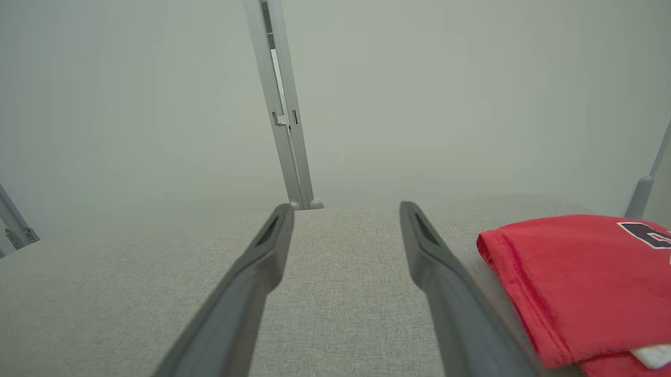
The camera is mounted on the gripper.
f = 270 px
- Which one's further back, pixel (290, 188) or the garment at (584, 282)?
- pixel (290, 188)
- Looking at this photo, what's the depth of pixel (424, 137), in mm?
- around 685 millimetres
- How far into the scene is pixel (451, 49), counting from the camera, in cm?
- around 60.3 centimetres
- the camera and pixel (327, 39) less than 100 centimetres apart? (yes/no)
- yes
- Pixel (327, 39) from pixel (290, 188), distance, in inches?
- around 15.7 inches
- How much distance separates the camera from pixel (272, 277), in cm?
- around 8.5 centimetres
